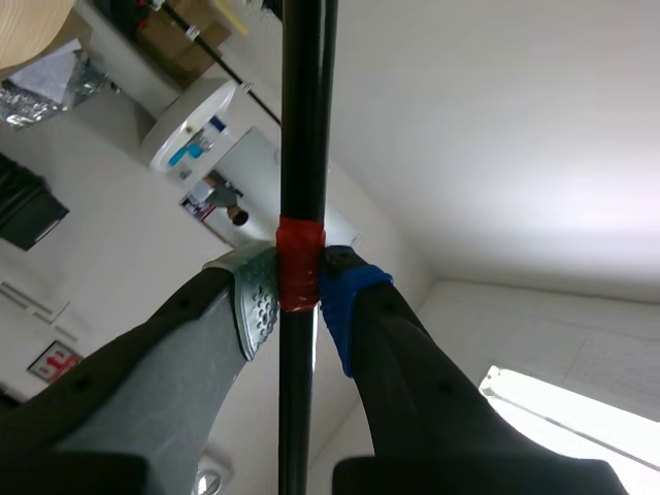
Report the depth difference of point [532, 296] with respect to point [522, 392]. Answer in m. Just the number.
0.40

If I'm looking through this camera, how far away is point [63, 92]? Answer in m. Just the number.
1.67

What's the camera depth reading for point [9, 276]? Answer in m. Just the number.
1.91

